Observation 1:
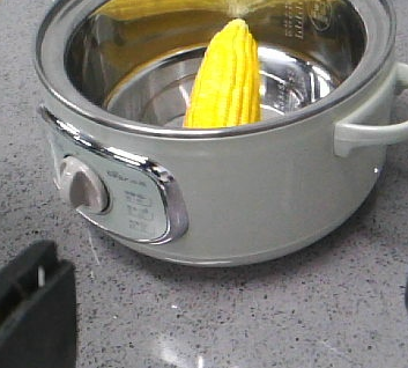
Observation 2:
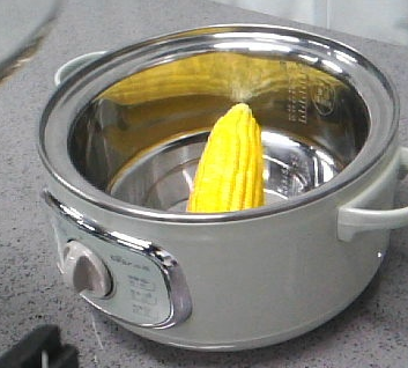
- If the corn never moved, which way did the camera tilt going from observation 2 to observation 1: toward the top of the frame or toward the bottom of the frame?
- Toward the bottom of the frame.
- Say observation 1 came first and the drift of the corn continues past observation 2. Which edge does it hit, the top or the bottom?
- The bottom.
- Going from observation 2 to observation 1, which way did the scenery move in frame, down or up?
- Up.
